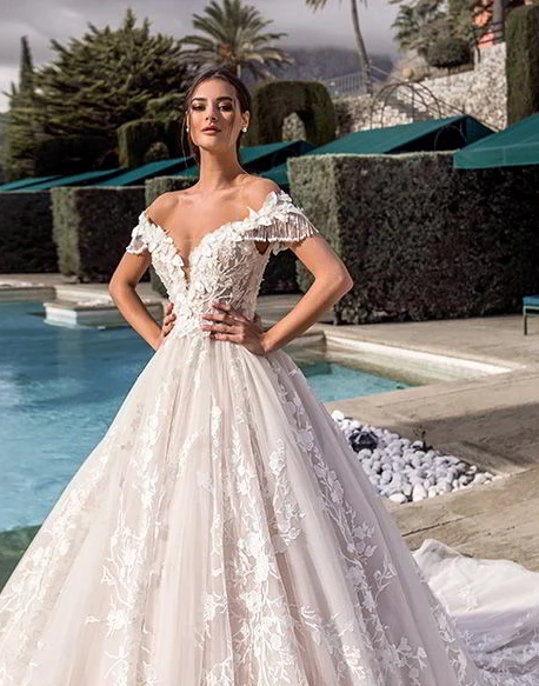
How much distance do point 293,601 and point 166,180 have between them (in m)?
17.0

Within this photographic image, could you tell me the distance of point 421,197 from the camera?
44.1 feet

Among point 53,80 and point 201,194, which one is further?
point 53,80

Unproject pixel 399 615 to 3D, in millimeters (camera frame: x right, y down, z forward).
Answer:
(324, 681, 2282)

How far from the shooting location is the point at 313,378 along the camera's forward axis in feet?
36.0

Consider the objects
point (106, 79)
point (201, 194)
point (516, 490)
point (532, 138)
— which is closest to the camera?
point (201, 194)

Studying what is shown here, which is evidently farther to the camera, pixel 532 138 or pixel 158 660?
pixel 532 138

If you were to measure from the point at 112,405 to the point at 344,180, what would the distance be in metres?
4.93

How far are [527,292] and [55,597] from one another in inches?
506

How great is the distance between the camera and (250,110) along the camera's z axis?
262 centimetres

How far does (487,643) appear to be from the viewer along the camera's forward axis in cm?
329

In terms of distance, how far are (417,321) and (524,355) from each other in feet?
12.0

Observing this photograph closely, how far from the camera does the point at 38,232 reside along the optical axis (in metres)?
25.8

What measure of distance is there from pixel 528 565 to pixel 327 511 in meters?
2.35

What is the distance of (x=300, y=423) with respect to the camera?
2.36m

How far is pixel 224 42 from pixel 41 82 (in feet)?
54.9

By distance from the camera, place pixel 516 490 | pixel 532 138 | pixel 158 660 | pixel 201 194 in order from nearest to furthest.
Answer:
pixel 158 660 → pixel 201 194 → pixel 516 490 → pixel 532 138

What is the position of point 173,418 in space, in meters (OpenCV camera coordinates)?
(-0.24, 0.19, 2.31)

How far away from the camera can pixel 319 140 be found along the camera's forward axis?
70.8 ft

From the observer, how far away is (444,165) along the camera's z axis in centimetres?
1342

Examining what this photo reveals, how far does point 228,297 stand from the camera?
2.41m

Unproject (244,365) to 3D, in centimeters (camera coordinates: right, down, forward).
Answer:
(-6, 6, 236)

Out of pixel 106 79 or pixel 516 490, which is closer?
pixel 516 490
